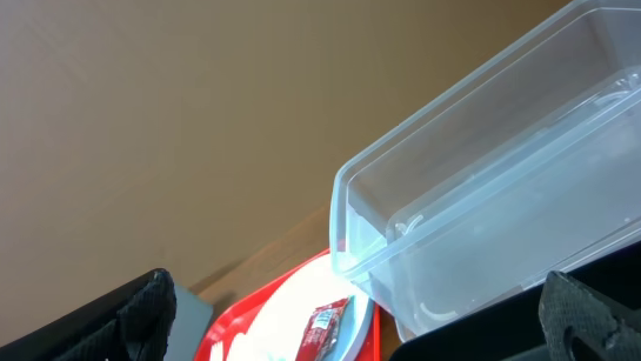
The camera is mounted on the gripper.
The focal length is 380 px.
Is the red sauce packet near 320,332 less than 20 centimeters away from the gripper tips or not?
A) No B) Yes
A
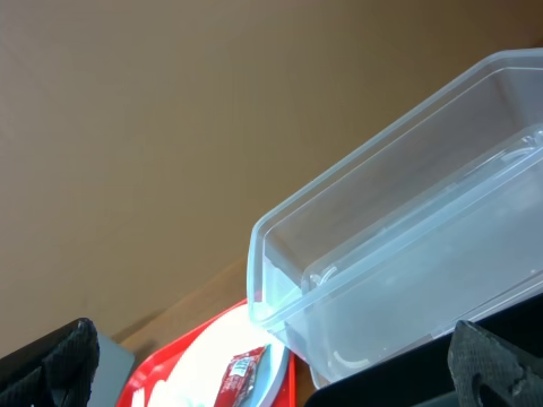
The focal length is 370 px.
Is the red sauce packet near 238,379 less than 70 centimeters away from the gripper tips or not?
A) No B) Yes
B
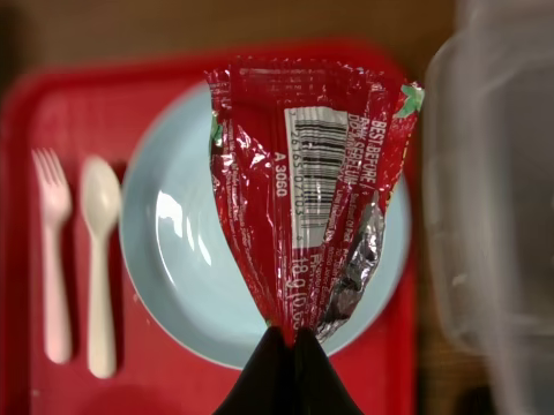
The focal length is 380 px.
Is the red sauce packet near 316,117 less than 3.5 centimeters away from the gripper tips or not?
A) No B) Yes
A
